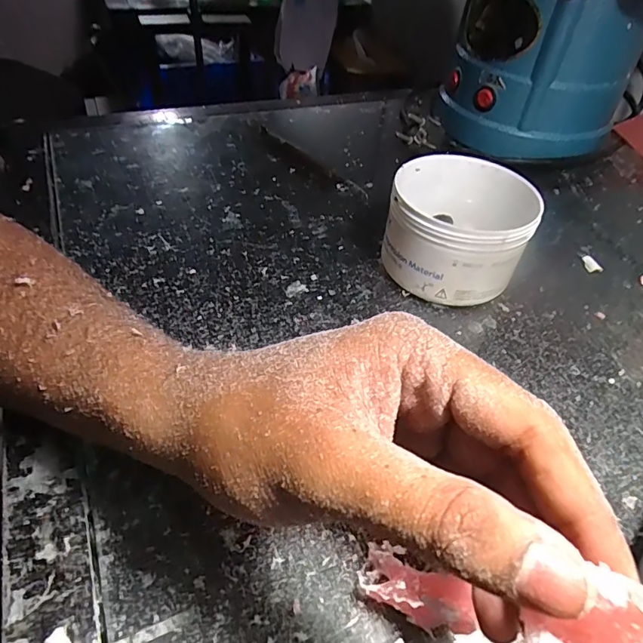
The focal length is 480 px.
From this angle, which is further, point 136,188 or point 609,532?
point 136,188

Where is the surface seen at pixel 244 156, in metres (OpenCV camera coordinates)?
(-0.069, -0.150, 0.434)

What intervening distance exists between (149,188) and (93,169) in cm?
6.0

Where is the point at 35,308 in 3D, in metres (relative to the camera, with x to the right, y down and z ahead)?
(-0.116, -0.005, 0.194)

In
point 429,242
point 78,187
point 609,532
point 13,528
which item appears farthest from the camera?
point 78,187

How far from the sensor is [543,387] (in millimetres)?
272

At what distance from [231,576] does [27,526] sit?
8.9 centimetres

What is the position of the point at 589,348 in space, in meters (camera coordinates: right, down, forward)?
(0.167, 0.017, 0.297)

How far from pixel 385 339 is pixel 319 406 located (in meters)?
0.029

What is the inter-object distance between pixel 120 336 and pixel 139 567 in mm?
93

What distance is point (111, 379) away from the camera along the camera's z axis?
168 mm

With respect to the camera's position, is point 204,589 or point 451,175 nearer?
point 204,589

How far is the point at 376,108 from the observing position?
0.538 m

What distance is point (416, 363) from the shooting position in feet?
0.461

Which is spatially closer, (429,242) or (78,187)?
(429,242)

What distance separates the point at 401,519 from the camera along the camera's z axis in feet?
0.364

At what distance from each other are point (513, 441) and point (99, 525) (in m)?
0.171

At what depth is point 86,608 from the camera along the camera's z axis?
182mm

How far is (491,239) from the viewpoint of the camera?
0.273 m

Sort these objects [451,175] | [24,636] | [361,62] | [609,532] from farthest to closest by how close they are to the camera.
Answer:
1. [361,62]
2. [451,175]
3. [24,636]
4. [609,532]

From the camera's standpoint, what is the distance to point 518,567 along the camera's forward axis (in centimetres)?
10.5

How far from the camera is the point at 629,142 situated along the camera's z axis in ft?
1.634
